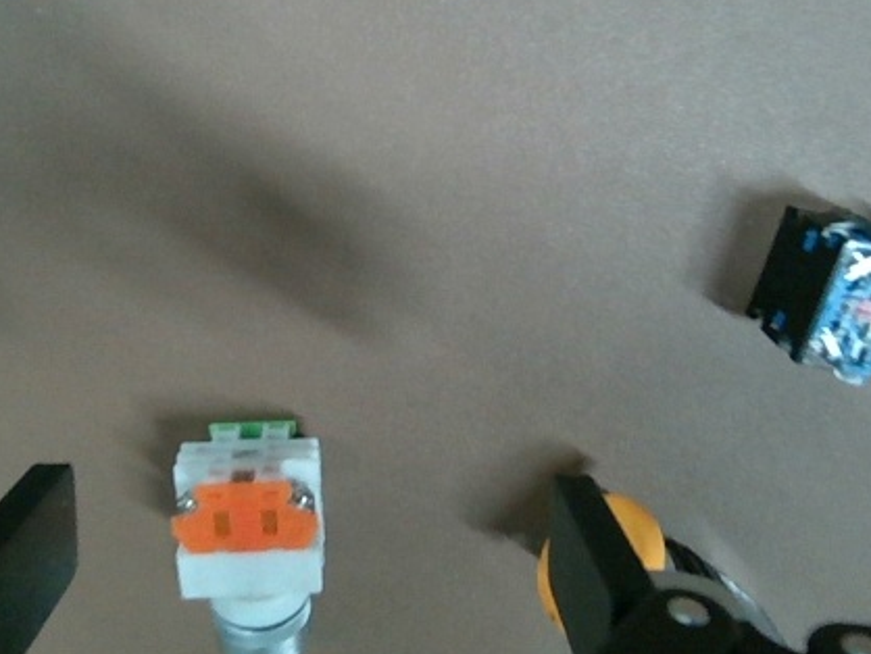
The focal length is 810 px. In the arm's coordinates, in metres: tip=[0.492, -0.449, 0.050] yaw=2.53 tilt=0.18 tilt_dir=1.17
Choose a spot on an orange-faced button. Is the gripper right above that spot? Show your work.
Orange-faced button: pixel (246, 523)
Going straight down, the gripper lands at: (318, 390)
Gap right in the image ≈ -0.017 m
Gap up in the image ≈ -0.021 m
Image right, in the arm's axes = (cos(yaw), sin(yaw)) = (cos(2.53), sin(2.53)) = (-0.819, 0.574)
Image up, in the arm's axes = (-sin(yaw), cos(yaw)) = (-0.574, -0.819)
Move = gap right × image right + gap up × image up = -0.017 × (-0.819, 0.574) + (-0.021) × (-0.574, -0.819) = (0.026, 0.007) m
Goal = tip + move = (0.492, -0.449) + (0.026, 0.007) = (0.518, -0.442) m
Length of the move = √(0.026² + 0.007²) = 0.027 m
Lined up (within 0.02 m)? 0.027 ≥ 0.02, so no
